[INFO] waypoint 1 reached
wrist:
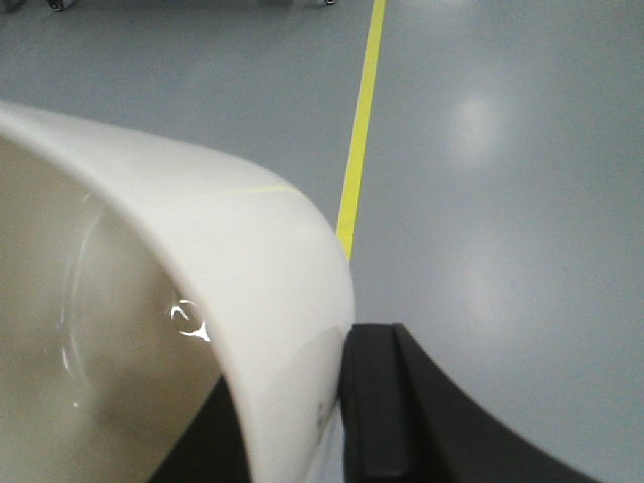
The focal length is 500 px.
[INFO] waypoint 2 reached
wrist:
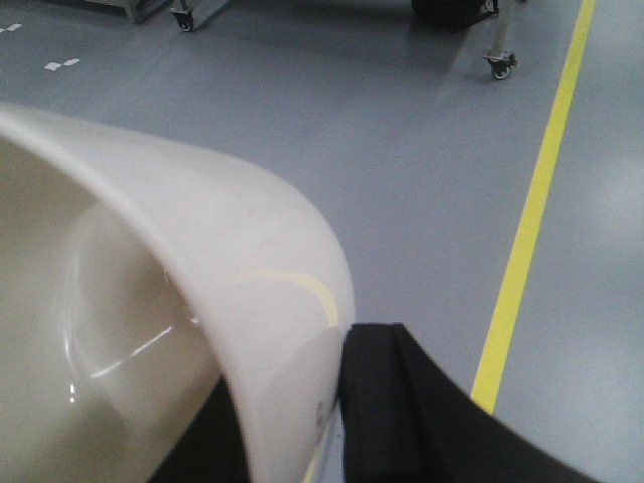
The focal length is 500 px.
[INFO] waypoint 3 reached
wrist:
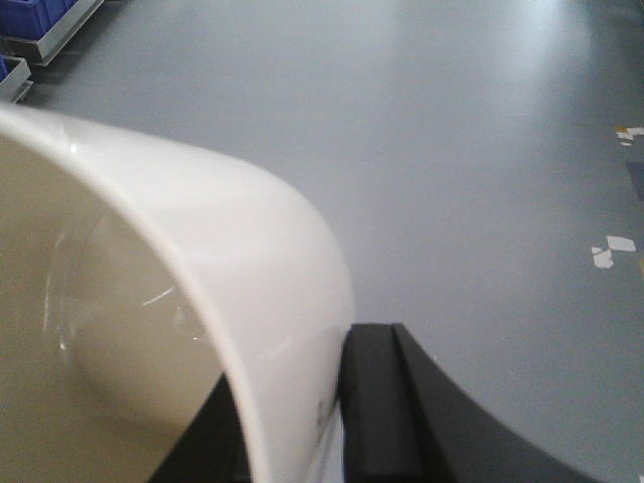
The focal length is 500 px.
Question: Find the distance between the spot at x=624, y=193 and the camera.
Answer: That's 146.3 cm.

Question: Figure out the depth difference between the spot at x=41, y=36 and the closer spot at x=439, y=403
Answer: 181.0 cm more distance.

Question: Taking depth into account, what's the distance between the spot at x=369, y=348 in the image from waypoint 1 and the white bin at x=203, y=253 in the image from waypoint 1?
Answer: My estimate is 4.5 cm.

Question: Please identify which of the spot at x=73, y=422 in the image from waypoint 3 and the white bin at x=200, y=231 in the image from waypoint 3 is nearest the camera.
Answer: Going with the white bin at x=200, y=231 in the image from waypoint 3.

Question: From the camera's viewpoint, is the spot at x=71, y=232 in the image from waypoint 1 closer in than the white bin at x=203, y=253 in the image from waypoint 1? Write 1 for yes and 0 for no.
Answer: 0

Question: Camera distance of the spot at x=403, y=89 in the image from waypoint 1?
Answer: 187.3 cm from the camera.

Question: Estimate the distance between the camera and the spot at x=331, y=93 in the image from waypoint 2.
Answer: Somewhere near 191.0 cm.

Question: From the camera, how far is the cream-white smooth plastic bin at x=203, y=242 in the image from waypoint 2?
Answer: 8.6 cm from the camera.

